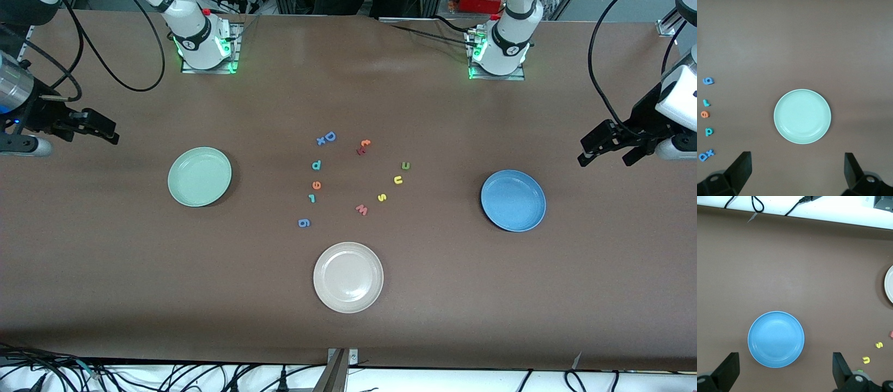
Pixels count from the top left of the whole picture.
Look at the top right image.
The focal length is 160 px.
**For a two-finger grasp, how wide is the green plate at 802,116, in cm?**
19.9

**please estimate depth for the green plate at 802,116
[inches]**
22.4

